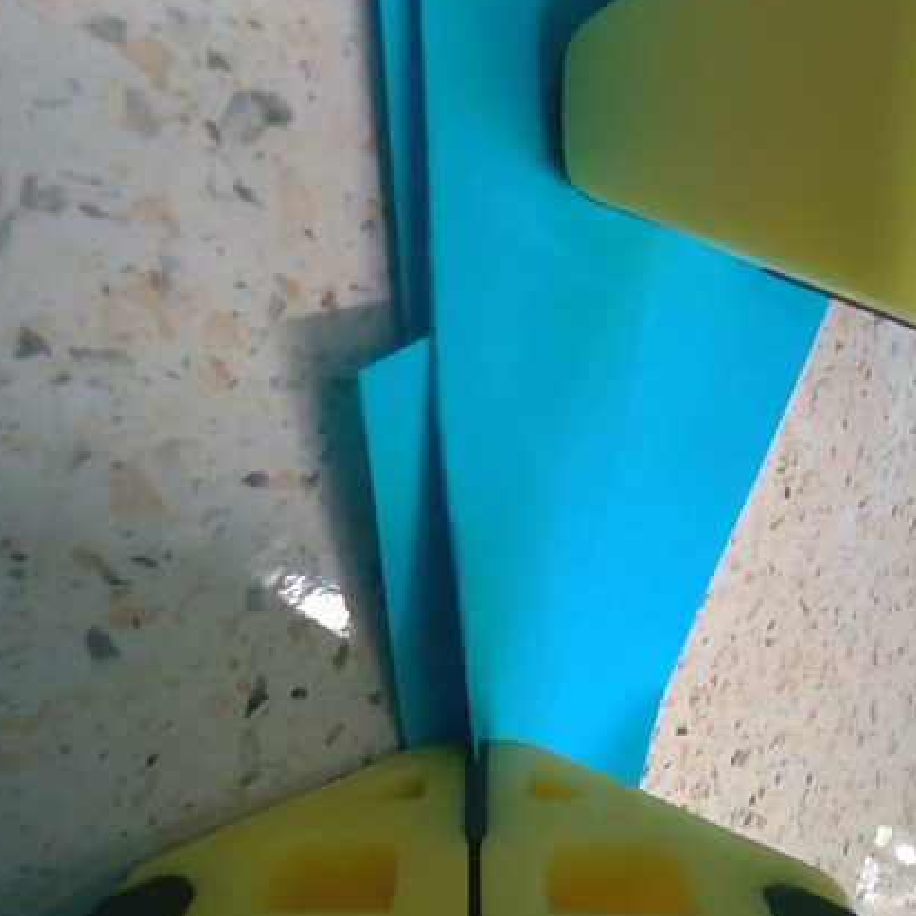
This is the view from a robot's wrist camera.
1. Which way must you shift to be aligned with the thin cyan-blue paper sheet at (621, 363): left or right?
Right.
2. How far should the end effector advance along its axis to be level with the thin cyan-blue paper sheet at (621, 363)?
1.1 in.
